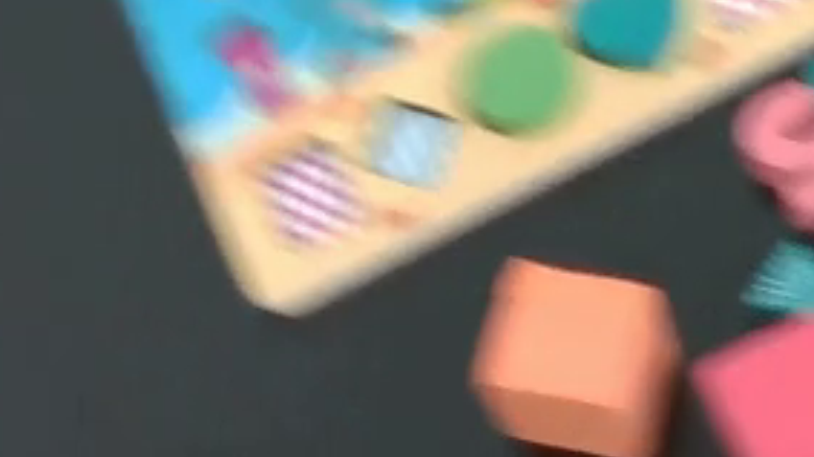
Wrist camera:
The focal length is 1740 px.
Which way, left or right, should the teal fish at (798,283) be pushed, as seen from the camera, to bring it to the middle of the picture?
A: right B: left
=> B
A speaker who always confuses left and right asks for 'the right one' of the orange cube at (573,372) and the teal fish in this picture. Which do they actually want, the teal fish or the orange cube at (573,372)?
A: the orange cube B: the teal fish
=> A
Of the two upright gridlines in a rule-of-thirds overlay, which one, left or right, is more distant from the orange cube at (573,372)?
A: left B: right
=> A
